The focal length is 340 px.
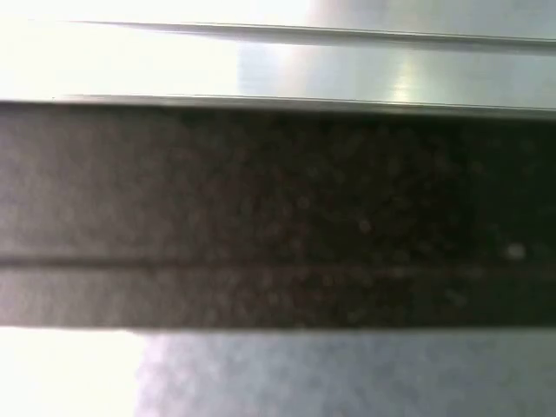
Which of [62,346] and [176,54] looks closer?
[62,346]

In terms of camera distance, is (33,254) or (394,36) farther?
(394,36)

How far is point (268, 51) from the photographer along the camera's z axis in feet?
0.618

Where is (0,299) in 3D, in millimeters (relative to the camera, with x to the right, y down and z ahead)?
(-134, 41, 163)

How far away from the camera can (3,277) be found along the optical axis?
0.537 feet

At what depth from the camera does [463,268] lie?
0.185 m

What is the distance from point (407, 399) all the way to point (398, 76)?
0.565 feet

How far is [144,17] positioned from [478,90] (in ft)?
0.622

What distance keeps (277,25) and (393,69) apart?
69mm

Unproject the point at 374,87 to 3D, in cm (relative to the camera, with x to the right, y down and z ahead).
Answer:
(5.4, -7.0, 19.1)

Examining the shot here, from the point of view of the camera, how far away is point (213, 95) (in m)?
0.188

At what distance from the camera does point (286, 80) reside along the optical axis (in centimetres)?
19.0

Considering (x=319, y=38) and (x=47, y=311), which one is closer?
(x=47, y=311)

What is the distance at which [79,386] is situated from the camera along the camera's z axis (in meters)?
0.165

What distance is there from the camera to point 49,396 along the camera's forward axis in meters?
0.164

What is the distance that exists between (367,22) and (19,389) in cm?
26.0

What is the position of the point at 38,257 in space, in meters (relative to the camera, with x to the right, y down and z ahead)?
(-0.116, 0.022, 0.165)

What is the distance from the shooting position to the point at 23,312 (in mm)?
164

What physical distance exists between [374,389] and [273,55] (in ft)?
0.604

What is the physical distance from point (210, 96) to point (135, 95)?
0.041m

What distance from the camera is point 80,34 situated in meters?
0.184
